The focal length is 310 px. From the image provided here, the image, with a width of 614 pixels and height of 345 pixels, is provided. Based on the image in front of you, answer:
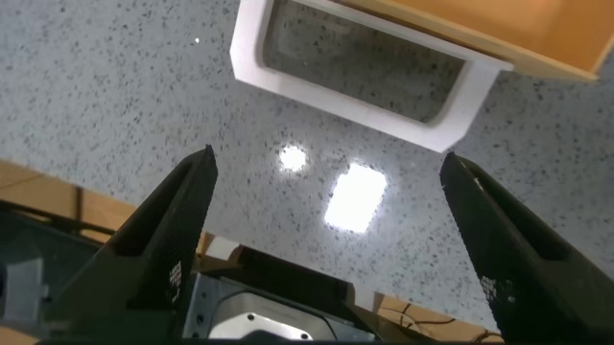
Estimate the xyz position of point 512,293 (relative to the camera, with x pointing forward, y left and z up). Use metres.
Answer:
(0.082, -0.055, -0.031)

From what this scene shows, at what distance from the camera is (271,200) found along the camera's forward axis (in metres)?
0.25

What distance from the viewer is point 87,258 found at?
0.33 m

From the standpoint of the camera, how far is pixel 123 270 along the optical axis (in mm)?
73

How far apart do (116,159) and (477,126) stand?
278mm

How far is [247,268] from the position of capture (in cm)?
37.1

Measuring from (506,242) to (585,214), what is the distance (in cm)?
19.1

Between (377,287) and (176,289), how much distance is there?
0.21m

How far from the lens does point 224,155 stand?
0.796 ft

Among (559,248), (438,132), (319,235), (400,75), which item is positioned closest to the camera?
(559,248)

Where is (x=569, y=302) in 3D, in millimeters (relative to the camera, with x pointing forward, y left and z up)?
(65, -56, -27)

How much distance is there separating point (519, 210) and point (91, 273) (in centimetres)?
11.5

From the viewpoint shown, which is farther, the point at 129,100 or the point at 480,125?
the point at 129,100

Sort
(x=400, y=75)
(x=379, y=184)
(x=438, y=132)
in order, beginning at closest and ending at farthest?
(x=438, y=132) → (x=400, y=75) → (x=379, y=184)

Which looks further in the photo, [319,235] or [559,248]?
[319,235]

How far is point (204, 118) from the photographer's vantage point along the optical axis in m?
0.24

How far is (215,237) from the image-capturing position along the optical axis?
0.27m

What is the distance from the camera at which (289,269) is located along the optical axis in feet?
1.25

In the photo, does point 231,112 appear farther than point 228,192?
No

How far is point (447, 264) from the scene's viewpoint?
0.794 feet

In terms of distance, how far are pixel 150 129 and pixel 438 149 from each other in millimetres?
212

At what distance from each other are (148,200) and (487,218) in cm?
10.4

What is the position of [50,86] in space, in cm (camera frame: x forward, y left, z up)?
(24.7, 20.4, 7.2)
